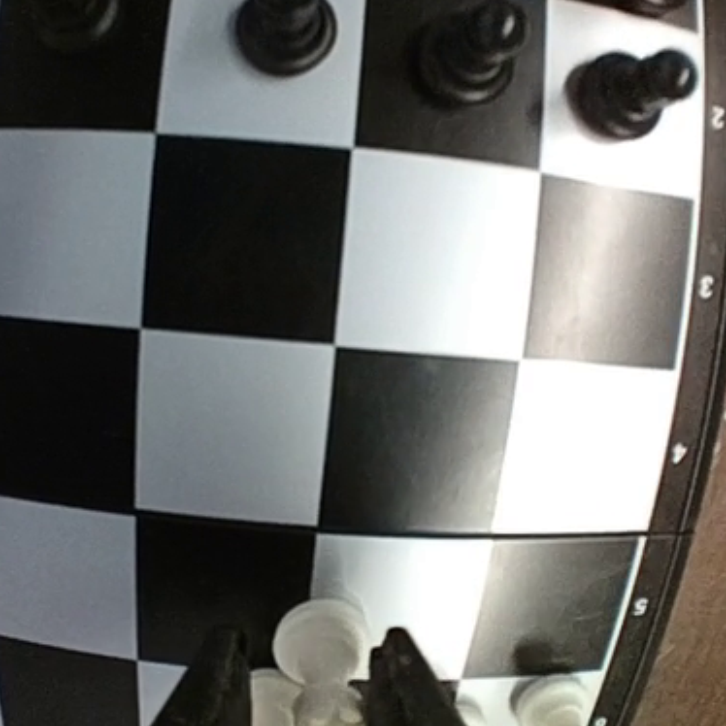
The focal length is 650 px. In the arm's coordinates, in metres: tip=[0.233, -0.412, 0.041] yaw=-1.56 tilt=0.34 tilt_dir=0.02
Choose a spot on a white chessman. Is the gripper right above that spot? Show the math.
White chessman: pixel (321, 643)
Spot straight below the gripper: (309, 657)
Gap right in the picture ≈ 0.002 m
Gap up in the picture ≈ 0.001 m
Picture right, in the arm's axes = (cos(yaw), sin(yaw)) = (cos(-1.56), sin(-1.56)) = (0.011, -1.000)
Picture up, in the arm's axes = (-sin(yaw), cos(yaw)) = (1.000, 0.011)
Move = gap right × picture right + gap up × picture up = 0.002 × (0.011, -1.000) + 0.001 × (1.000, 0.011) = (0.001, -0.002) m
New position = tip + move = (0.233, -0.412) + (0.001, -0.002) = (0.234, -0.414) m
Distance to move = √(0.001² + (-0.002)²) = 0.002 m
Lined up (within 0.02 m)? 0.002 < 0.02, so yes
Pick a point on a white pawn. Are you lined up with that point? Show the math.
White pawn: pixel (550, 711)
Spot straight below the gripper: (309, 657)
Gap right in the picture ≈ 0.048 m
Gap up in the picture ≈ -0.026 m
Picture right, in the arm's axes = (cos(yaw), sin(yaw)) = (cos(-1.56), sin(-1.56)) = (0.011, -1.000)
Picture up, in the arm's axes = (-sin(yaw), cos(yaw)) = (1.000, 0.011)
Move = gap right × picture right + gap up × picture up = 0.048 × (0.011, -1.000) + (-0.026) × (1.000, 0.011) = (-0.025, -0.048) m
New position = tip + move = (0.233, -0.412) + (-0.025, -0.048) = (0.208, -0.460) m
Distance to move = √((-0.025)² + (-0.048)²) = 0.054 m
Lined up (within 0.02 m)? 0.054 ≥ 0.02, so no
